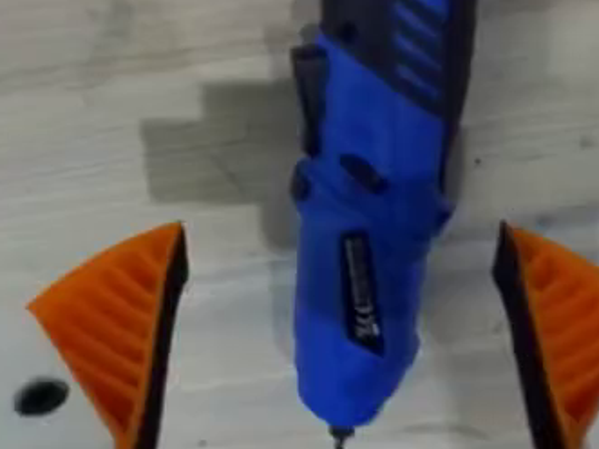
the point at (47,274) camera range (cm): 26.7
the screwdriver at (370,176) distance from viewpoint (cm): 19.2
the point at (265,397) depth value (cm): 30.3
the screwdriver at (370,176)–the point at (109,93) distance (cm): 9.8
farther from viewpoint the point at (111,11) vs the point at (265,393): point at (265,393)
